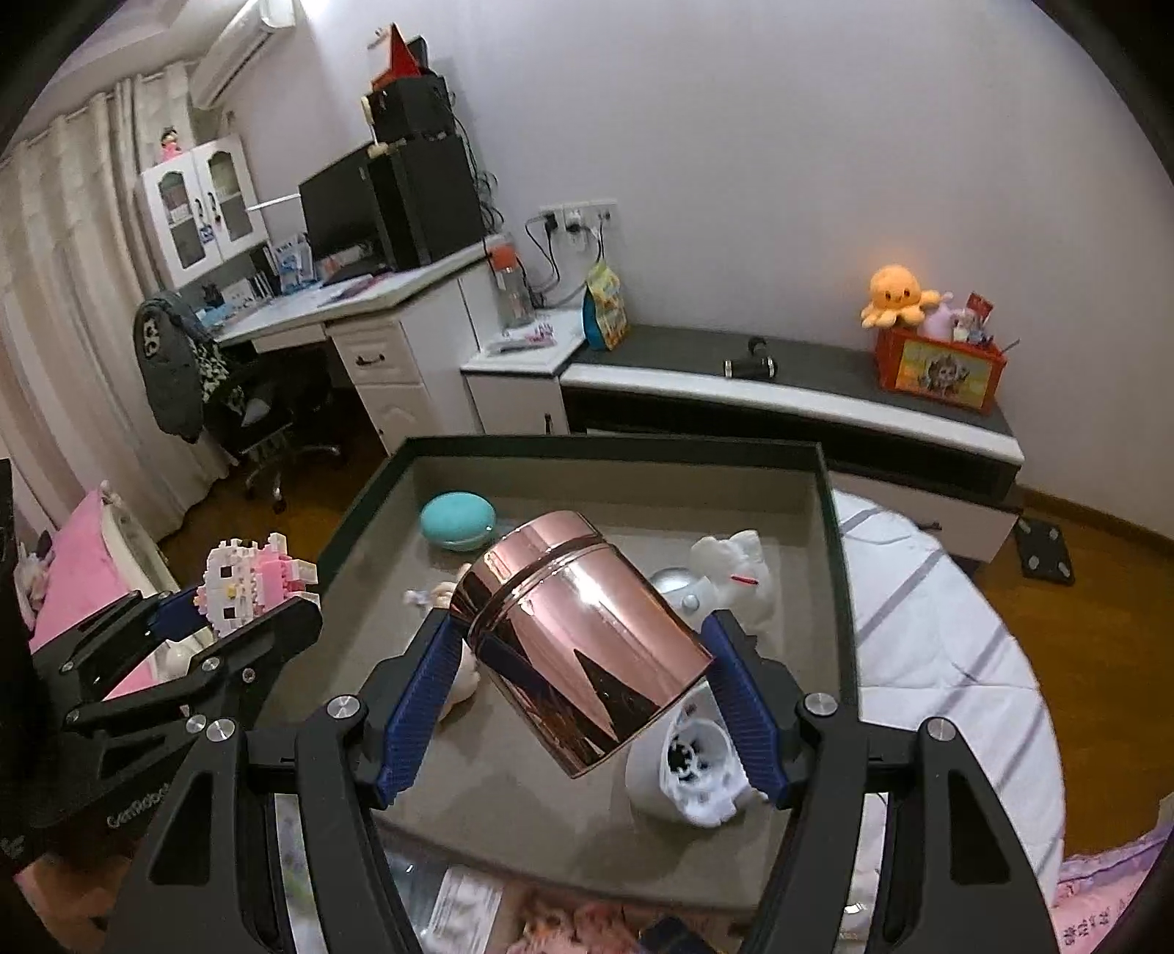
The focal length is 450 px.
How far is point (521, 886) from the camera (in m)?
0.112
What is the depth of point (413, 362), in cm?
102.9
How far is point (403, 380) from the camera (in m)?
1.082
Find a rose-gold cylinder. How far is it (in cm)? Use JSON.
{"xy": [580, 643], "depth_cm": 9.0}
